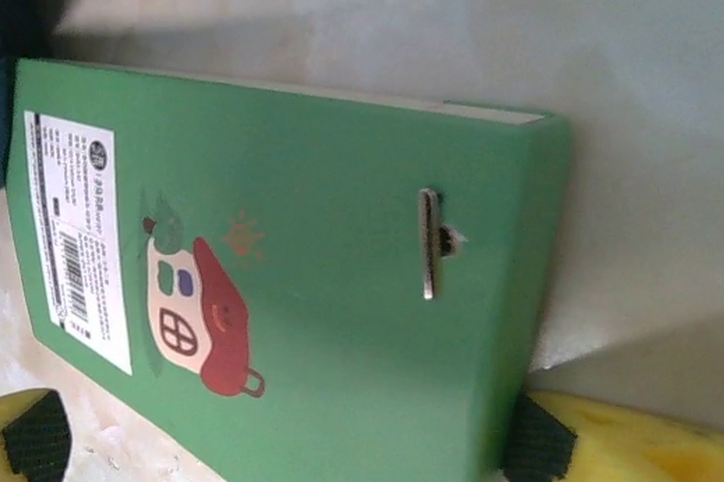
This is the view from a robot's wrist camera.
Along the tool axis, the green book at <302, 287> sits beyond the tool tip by 9 millimeters.
